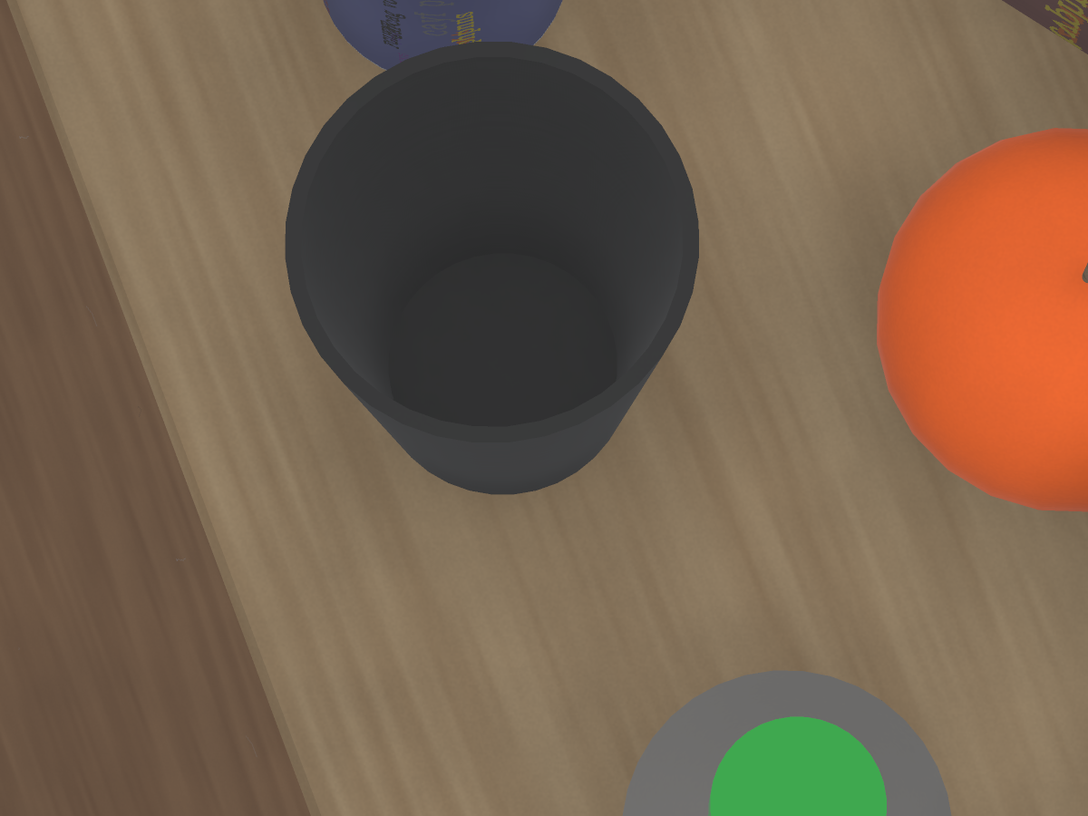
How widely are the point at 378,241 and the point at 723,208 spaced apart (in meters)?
0.09

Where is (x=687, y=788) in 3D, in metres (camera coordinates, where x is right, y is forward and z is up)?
(0.025, 0.769, -0.067)

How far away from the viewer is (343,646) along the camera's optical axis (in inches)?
35.15

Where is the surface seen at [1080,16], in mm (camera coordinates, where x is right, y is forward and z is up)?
(110, 899, 80)

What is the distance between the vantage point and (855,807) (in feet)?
2.44

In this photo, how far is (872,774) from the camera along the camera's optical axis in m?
0.74

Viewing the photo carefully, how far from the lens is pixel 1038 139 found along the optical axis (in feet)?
2.82

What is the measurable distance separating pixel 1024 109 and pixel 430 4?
13.6 centimetres

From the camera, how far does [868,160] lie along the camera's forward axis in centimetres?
91.4

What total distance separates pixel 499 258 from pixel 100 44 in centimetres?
9.7

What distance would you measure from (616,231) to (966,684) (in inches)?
4.69

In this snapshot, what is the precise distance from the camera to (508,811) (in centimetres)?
88.5

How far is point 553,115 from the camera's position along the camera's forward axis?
830mm

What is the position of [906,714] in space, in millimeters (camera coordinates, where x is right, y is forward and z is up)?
(74, 889, -62)

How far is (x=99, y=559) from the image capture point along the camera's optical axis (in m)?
1.75

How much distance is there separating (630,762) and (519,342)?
0.09 meters

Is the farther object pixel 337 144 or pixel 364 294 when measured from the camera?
pixel 364 294

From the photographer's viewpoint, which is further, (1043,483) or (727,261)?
(727,261)

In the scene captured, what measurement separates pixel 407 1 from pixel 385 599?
124mm

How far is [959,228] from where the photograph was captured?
2.777ft

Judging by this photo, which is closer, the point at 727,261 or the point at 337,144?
the point at 337,144
